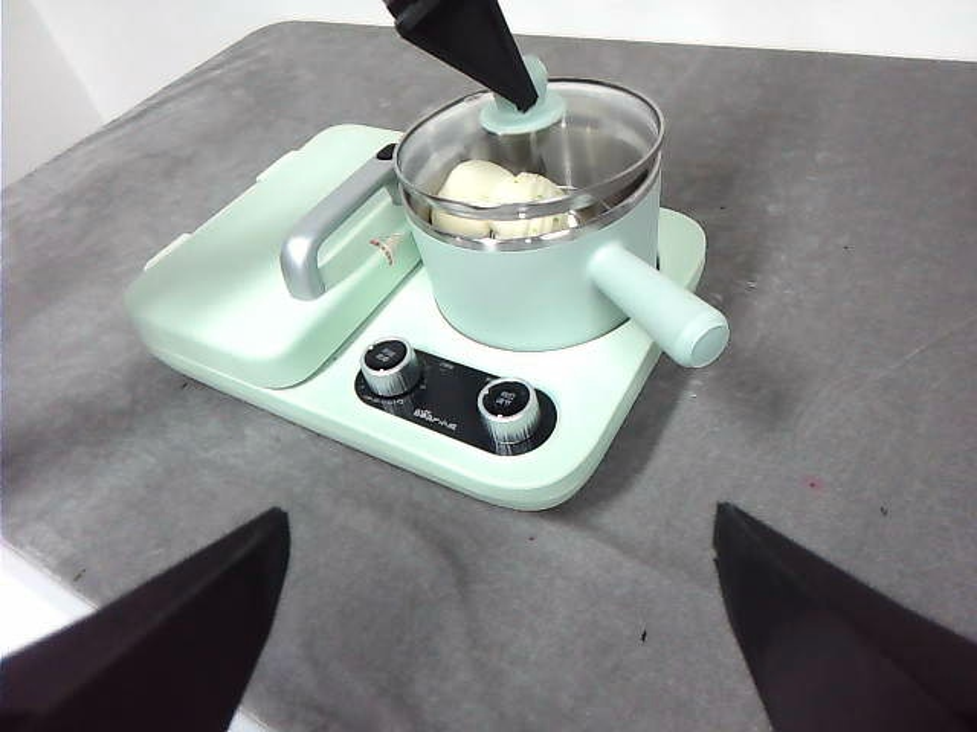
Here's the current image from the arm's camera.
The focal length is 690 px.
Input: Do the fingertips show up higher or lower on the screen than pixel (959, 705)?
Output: higher
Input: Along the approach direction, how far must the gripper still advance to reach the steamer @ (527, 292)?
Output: 0.268m
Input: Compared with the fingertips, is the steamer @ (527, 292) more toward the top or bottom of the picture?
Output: top
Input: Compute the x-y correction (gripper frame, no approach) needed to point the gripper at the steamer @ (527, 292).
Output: right 0.015m, down 0.029m
